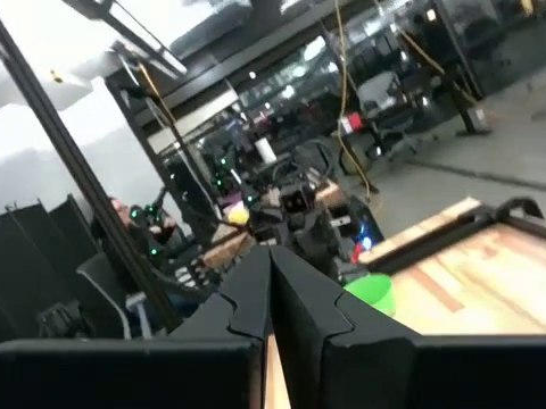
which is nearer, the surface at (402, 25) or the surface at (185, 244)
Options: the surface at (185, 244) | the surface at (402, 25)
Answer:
the surface at (185, 244)
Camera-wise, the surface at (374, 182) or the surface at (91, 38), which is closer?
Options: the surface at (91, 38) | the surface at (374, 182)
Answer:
the surface at (91, 38)
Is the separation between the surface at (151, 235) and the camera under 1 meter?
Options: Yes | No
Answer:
No
